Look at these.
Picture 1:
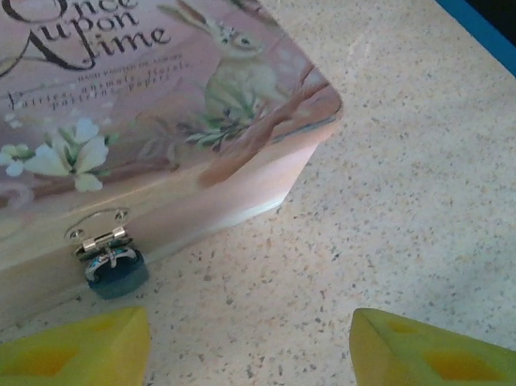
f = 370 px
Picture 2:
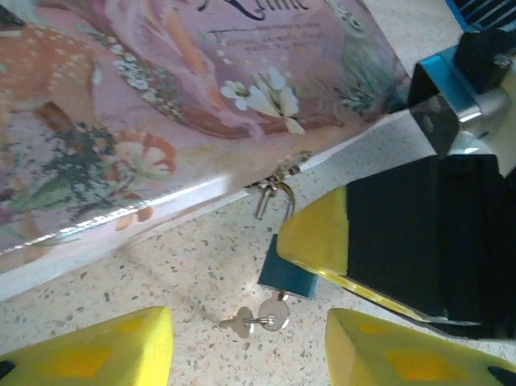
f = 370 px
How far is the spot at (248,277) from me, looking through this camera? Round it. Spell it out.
Twenty-one centimetres
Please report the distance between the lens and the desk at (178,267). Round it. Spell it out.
Nineteen centimetres
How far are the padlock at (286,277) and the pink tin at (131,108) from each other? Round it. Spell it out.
Nine centimetres
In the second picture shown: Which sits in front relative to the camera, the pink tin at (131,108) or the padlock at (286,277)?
The pink tin
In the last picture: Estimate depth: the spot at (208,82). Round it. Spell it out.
Thirteen centimetres
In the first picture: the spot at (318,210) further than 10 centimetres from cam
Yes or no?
Yes
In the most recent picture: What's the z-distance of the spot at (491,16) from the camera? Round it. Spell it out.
Sixty-four centimetres
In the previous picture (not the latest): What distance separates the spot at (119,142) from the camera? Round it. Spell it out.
Thirteen centimetres
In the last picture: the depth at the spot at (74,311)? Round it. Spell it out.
Fifteen centimetres
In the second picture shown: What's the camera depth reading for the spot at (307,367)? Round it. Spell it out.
Twenty-one centimetres
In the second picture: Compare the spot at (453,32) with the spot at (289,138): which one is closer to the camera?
The spot at (289,138)
